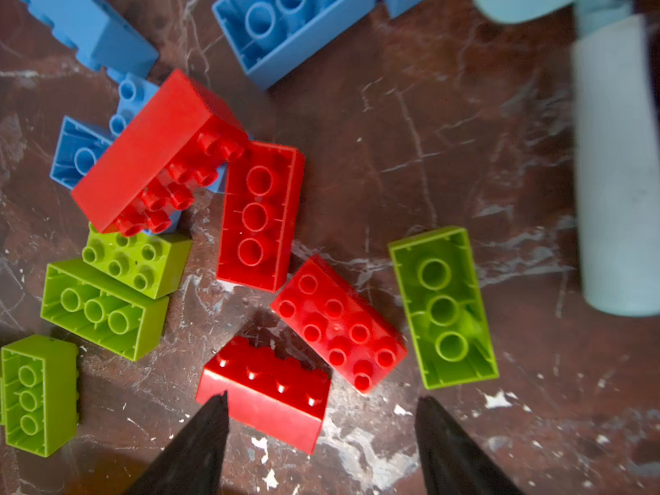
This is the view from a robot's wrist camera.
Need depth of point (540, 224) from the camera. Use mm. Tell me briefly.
Point (540, 224) appears at a camera distance of 137 mm.
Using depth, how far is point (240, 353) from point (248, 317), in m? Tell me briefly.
A string stretched from point (240, 353) to point (248, 317) would measure 0.020 m.
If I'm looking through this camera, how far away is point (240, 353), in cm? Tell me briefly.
Point (240, 353) is at a depth of 15.0 cm.
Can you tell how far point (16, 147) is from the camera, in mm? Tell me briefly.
Looking through the camera, point (16, 147) is about 168 mm away.
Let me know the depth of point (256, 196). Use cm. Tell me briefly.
The depth of point (256, 196) is 13.8 cm.
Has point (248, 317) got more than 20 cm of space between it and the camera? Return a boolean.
false
